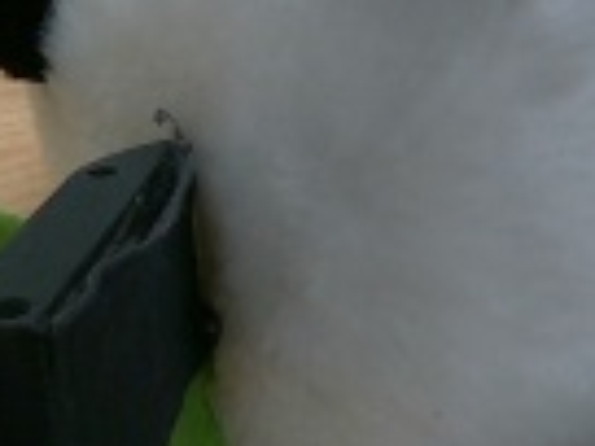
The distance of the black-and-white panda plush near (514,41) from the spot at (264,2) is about 28 mm.
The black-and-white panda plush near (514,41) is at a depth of 93 mm.
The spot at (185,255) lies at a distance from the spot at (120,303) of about 18 mm.
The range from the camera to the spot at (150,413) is 87 mm.
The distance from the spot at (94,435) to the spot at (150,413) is 13 mm.
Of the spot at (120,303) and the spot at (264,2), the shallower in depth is the spot at (120,303).
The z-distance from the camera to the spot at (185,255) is 97 mm.
